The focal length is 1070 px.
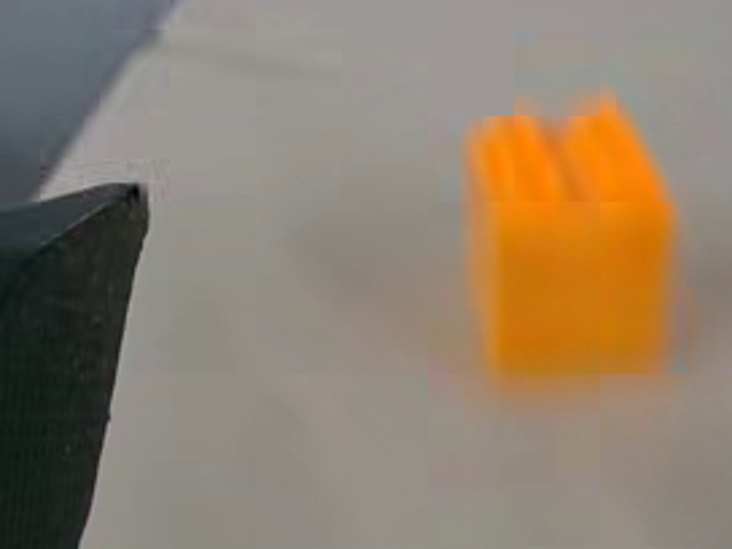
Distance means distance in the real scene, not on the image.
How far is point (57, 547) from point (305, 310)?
14.3 centimetres

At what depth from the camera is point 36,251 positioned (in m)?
0.079

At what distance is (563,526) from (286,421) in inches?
2.15

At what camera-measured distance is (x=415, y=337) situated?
21.5 centimetres

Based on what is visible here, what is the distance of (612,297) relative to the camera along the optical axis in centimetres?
20.0

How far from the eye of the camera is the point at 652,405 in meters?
0.195

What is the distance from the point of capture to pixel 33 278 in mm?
78

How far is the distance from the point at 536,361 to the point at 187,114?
0.486 feet

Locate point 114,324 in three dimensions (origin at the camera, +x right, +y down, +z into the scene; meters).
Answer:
(-0.022, 0.004, 0.096)

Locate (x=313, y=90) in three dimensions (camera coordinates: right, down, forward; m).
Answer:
(-0.015, -0.055, 0.311)

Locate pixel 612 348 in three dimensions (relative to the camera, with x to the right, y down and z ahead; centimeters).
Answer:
(4.7, 1.4, 20.3)

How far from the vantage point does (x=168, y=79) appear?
32.8cm

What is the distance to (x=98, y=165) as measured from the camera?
0.289 m

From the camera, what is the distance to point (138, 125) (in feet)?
1.010

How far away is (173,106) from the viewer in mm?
315
